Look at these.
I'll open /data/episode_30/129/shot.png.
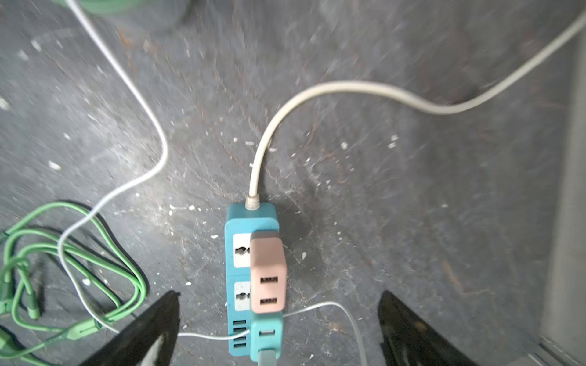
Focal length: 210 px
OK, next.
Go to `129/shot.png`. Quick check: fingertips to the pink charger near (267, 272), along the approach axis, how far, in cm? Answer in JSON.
{"answer_cm": 4.0}
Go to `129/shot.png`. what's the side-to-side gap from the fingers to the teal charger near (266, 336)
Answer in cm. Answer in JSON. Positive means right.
{"right_cm": -1.3}
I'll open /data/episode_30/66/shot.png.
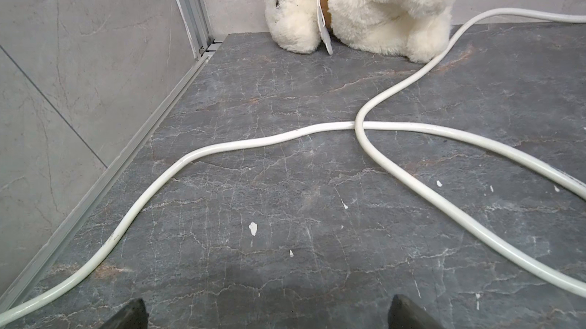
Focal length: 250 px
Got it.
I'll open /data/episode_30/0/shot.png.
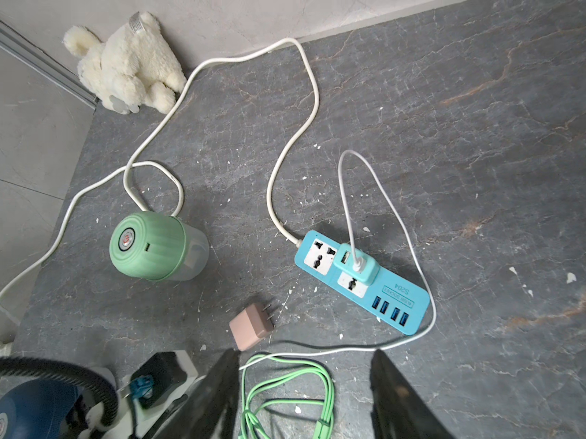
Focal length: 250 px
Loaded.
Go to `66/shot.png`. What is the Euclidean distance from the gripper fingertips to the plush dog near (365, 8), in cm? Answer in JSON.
{"answer_cm": 29.7}
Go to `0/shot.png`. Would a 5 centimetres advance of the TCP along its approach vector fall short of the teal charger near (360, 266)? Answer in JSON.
{"answer": true}
